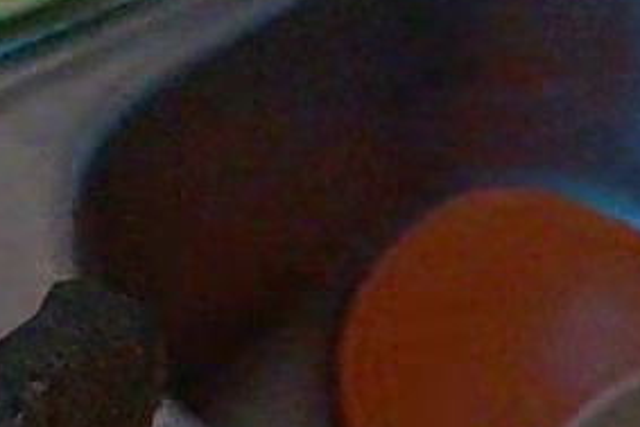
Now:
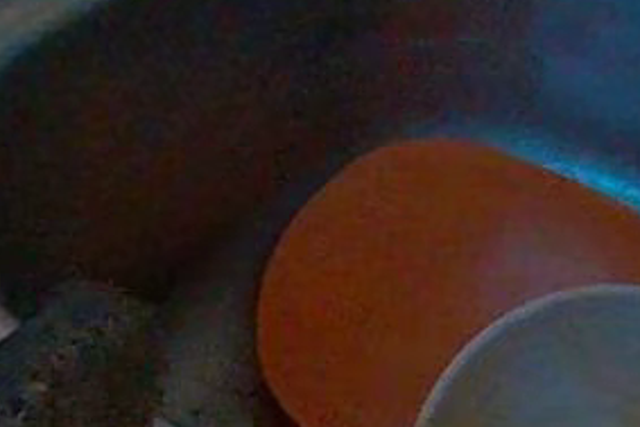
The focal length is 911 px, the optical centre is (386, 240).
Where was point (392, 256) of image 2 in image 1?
[472, 308]
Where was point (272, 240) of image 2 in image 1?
[352, 286]
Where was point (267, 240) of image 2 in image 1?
[348, 286]
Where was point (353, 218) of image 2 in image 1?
[434, 266]
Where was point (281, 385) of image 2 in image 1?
out of view
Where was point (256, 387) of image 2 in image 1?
out of view
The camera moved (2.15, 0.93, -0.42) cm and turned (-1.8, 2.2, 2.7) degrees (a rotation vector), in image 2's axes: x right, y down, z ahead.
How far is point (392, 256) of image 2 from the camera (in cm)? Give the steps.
Match in image 1: (472, 308)
Lens distortion: small
With the camera's turn undone = (472, 308) rotated by (1.8, -2.2, -2.7) degrees = (439, 276)
Parallax in x = 439 - 392 = 47 px
Pixels from centre = 439 - 386 = 53 px
Depth = (focal length * move right - pixels from centre * move ahead) / parallax = (911 * 2.15 - 53 * (-0.42)) / 47 = (1958.65 - (-22.26)) / 47 = 1980.91 / 47 = 42.1 cm
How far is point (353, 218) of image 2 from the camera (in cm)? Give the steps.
Match in image 1: (434, 266)
Lens distortion: small
With the camera's turn undone = (434, 266) rotated by (1.8, -2.2, -2.7) degrees = (399, 236)
Parallax in x = 399 - 353 = 46 px
Pixels from centre = 399 - 386 = 13 px
Depth = (focal length * move right - pixels from centre * move ahead) / parallax = (911 * 2.15 - 13 * (-0.42)) / 46 = (1958.65 - (-5.46)) / 46 = 1964.11 / 46 = 42.7 cm
